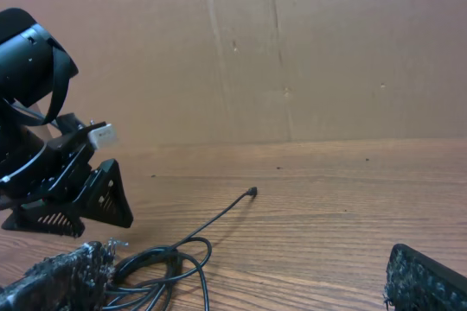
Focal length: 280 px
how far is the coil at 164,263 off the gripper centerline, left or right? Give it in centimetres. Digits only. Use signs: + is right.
-11.6
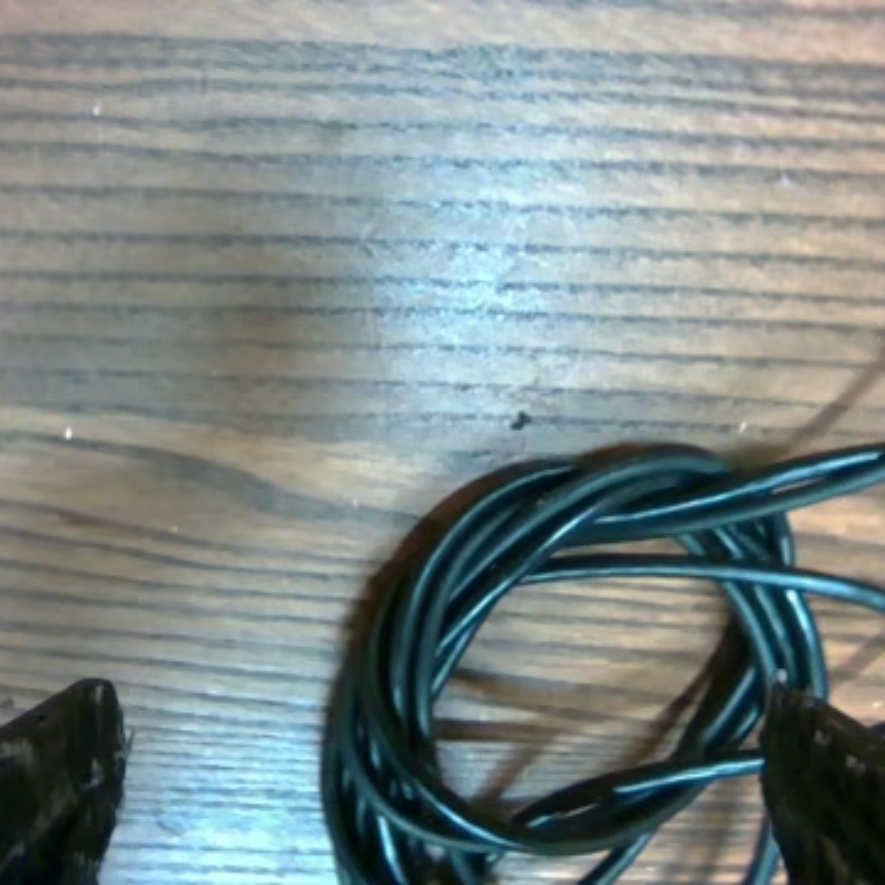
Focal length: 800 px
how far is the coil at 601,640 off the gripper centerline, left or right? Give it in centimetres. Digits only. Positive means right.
3.2
